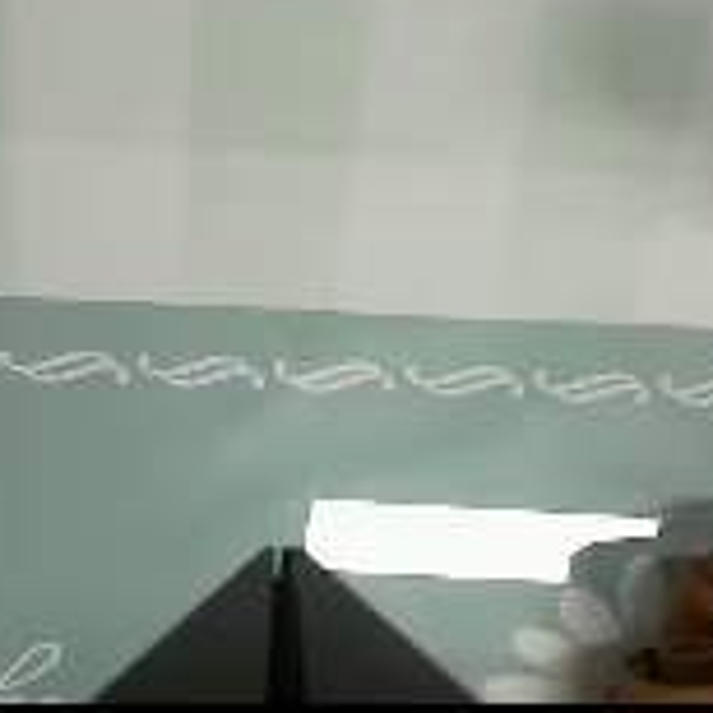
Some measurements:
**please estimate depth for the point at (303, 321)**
29.0cm.

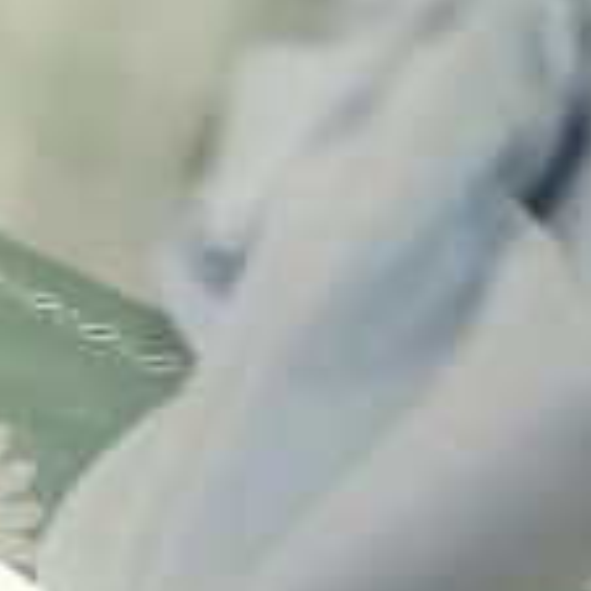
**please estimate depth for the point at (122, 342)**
47.9cm.

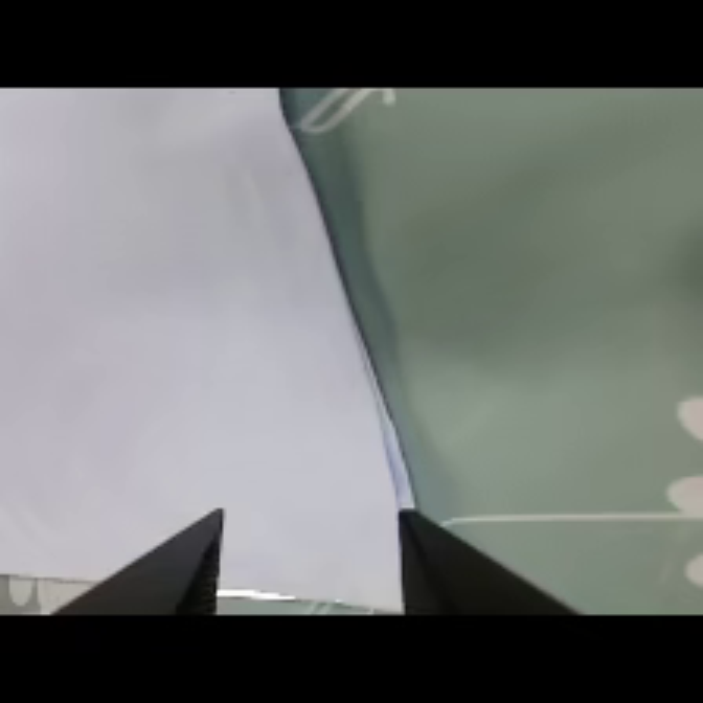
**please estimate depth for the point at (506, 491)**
20.8cm.

